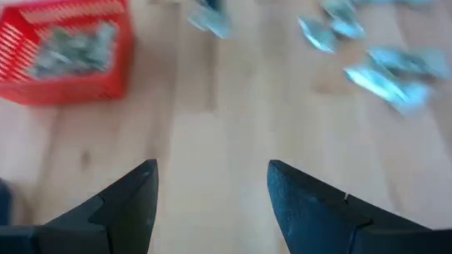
The gripper must shift which way to line up with the basket near (55,56), left or right?
A: left B: right
A: left
From the hand camera, give the basket near (55,56)'s vertical offset from the gripper centerline.
A: 2.6 cm up B: 2.6 cm down
A: 2.6 cm up
What's the distance from the claw tips to the scattered wrappers near (385,64)?
A: 21.5 cm B: 41.9 cm
A: 21.5 cm
